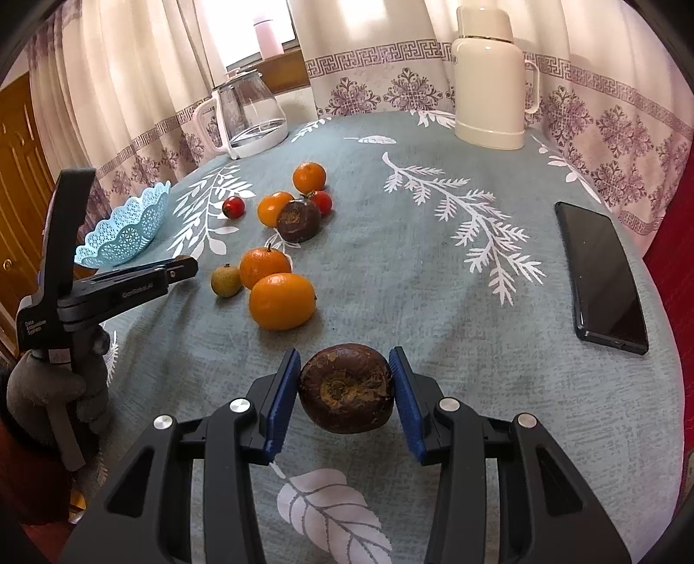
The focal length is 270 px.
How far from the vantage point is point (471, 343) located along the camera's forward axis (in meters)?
0.14

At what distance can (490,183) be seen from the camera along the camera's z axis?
254 mm

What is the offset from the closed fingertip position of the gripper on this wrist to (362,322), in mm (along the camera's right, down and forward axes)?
(11, -13, 42)

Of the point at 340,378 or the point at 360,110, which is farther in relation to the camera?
the point at 360,110

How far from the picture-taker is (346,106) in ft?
1.86

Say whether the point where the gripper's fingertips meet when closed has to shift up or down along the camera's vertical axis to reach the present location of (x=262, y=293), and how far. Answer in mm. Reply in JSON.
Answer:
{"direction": "up", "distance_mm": 32}

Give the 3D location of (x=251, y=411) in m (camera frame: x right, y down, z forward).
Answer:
(-0.028, 0.038, 0.071)

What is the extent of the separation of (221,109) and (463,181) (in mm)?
498

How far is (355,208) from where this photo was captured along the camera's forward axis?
0.27 metres

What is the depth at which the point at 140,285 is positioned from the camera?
14.0 cm

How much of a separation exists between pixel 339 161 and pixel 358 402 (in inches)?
13.51

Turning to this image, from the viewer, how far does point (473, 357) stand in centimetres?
13.8

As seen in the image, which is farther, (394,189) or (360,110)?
(360,110)

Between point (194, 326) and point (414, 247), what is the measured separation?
0.19 meters

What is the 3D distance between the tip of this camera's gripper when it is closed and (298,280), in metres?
0.07

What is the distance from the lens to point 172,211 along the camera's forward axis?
15.43 inches

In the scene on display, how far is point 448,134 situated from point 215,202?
402mm

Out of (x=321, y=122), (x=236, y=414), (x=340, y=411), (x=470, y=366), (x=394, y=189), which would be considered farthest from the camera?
(x=321, y=122)

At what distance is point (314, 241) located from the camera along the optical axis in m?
0.24

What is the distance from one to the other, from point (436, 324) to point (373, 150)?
0.30 meters

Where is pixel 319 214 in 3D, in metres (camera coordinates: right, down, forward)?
(-0.023, -0.067, 0.241)

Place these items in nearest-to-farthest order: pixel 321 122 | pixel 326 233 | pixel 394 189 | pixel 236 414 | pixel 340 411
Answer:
pixel 236 414, pixel 340 411, pixel 326 233, pixel 394 189, pixel 321 122

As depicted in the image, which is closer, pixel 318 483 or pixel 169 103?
pixel 318 483

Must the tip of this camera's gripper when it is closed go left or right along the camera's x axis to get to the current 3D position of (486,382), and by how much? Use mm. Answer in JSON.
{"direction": "right", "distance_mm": 77}

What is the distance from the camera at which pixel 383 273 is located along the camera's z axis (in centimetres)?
19.7

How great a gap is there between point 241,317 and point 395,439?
0.14 metres

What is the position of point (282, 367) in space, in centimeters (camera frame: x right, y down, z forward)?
(-2.4, 3.1, 9.8)
